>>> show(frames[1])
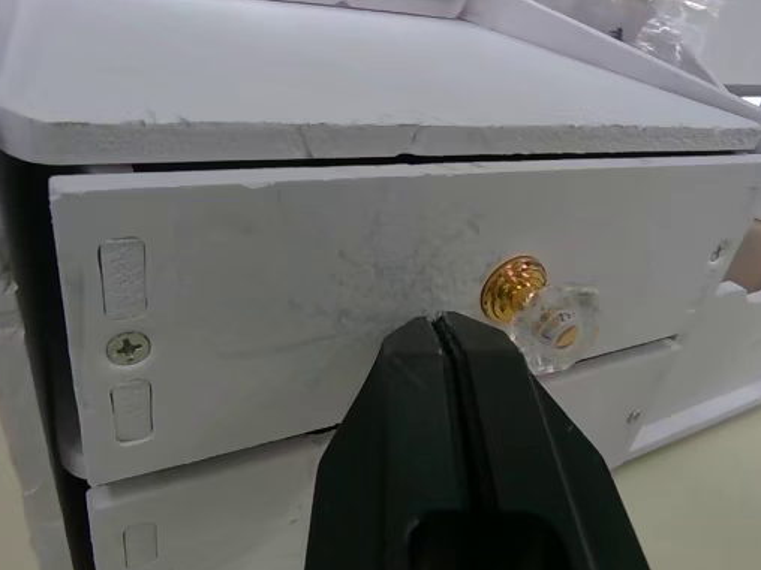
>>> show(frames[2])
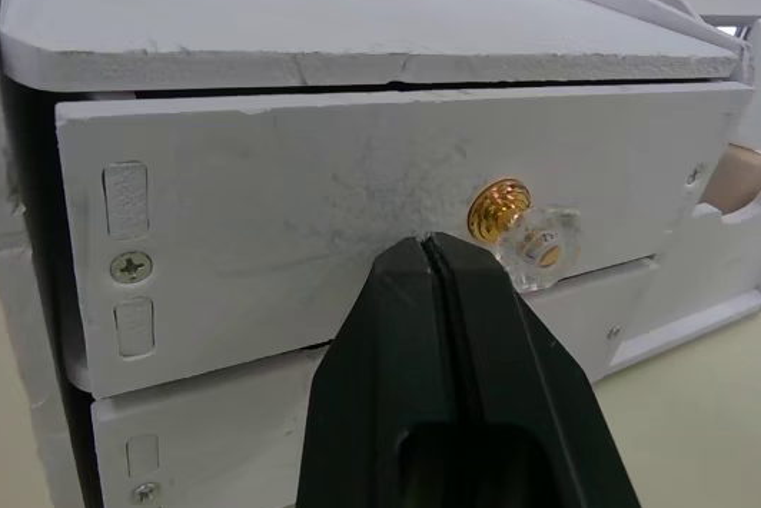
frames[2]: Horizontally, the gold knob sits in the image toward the right.
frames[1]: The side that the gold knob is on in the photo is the right.
